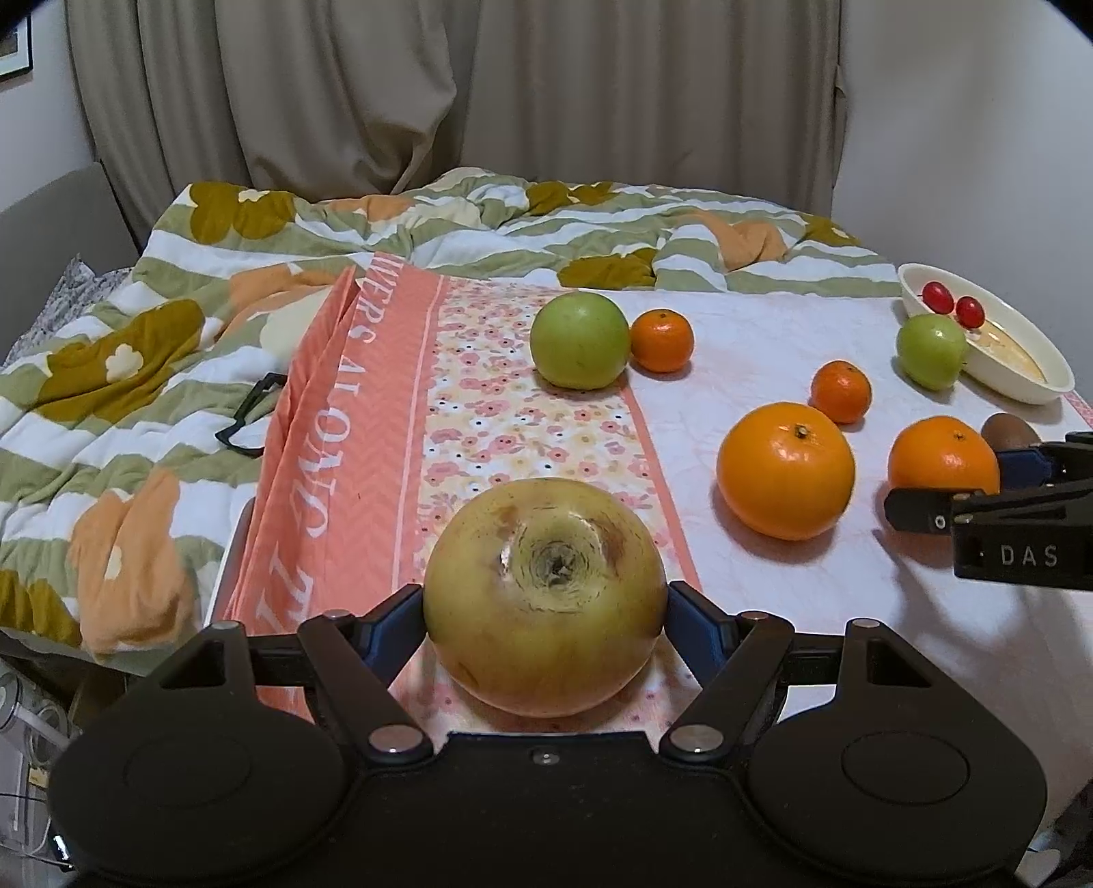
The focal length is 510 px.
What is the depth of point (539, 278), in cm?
73.5
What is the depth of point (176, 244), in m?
0.725
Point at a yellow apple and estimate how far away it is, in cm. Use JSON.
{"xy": [544, 596], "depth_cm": 11.7}
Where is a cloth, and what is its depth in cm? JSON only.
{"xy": [479, 417], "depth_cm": 25.4}
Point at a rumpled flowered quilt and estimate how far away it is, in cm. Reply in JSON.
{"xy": [171, 328], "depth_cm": 64.3}
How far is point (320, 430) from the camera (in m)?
0.239
